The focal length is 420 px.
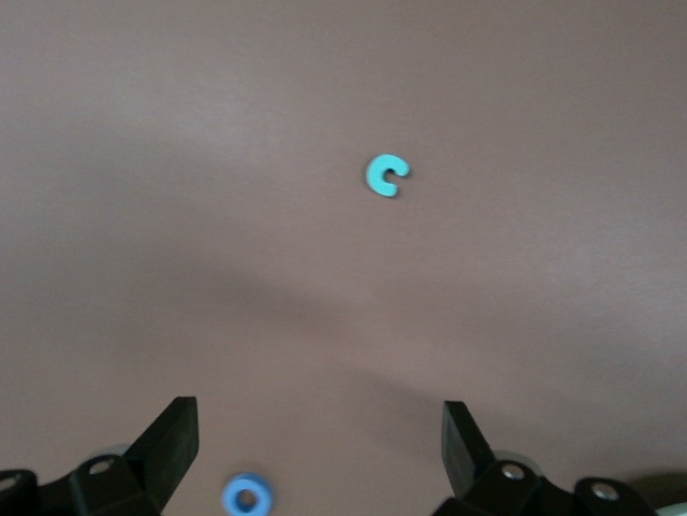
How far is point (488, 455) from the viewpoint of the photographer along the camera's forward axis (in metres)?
0.116

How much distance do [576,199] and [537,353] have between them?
99mm

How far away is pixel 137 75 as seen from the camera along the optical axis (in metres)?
0.275

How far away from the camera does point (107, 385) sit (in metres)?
0.300

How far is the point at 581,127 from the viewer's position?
24.9 cm

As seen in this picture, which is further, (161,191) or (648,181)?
(161,191)

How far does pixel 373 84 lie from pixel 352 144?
3.9cm

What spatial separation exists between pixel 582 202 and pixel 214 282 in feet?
0.793

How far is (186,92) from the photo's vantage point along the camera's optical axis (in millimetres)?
272

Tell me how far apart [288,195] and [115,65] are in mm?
146

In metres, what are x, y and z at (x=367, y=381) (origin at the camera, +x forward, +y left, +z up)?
(0.279, -0.014, -0.079)

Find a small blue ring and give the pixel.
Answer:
(248, 498)

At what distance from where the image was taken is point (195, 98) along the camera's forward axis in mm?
272

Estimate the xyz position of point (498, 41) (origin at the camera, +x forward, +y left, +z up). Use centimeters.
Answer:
(24.9, -9.2, 13.3)

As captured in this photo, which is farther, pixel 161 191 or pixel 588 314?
pixel 161 191

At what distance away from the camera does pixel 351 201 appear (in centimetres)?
26.8

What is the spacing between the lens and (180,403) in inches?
5.71
